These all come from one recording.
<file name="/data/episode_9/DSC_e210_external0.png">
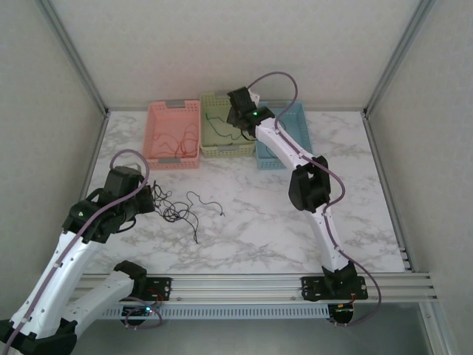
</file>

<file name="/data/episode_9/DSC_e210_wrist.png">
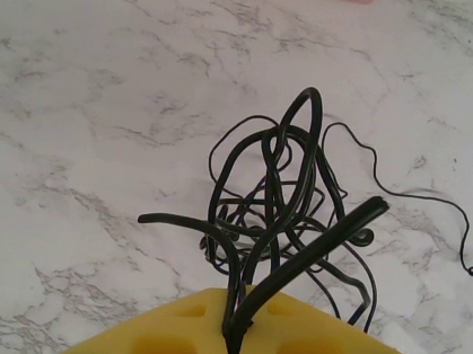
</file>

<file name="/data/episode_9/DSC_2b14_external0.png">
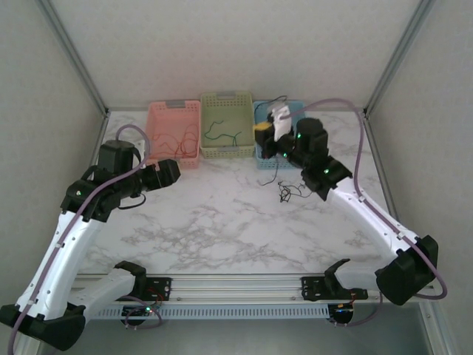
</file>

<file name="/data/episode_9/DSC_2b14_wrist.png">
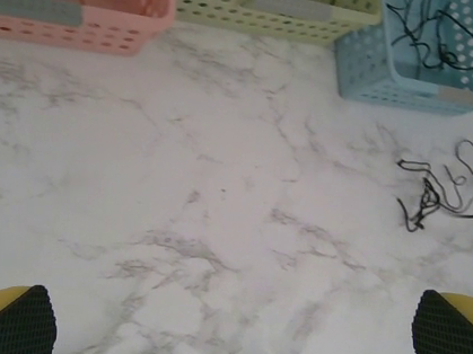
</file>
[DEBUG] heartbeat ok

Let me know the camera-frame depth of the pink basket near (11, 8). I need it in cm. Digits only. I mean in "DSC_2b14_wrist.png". 27.1
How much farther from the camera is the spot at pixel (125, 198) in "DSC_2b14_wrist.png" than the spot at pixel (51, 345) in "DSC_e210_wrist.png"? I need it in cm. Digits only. 8.1
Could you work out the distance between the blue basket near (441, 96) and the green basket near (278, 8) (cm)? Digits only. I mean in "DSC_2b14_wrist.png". 19.8
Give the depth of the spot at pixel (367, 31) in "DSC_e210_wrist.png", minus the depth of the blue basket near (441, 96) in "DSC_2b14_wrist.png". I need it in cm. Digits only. -9.2
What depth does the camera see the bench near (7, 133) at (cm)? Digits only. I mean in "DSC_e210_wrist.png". 29.9
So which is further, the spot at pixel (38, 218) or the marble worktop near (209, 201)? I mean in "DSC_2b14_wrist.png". marble worktop near (209, 201)
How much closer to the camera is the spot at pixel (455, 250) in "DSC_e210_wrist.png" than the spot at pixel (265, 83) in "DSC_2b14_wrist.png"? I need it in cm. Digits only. 11.1
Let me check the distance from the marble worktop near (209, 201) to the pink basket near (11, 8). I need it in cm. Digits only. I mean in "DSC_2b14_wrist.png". 21.3
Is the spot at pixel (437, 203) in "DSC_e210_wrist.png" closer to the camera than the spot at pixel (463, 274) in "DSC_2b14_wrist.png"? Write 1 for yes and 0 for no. 1
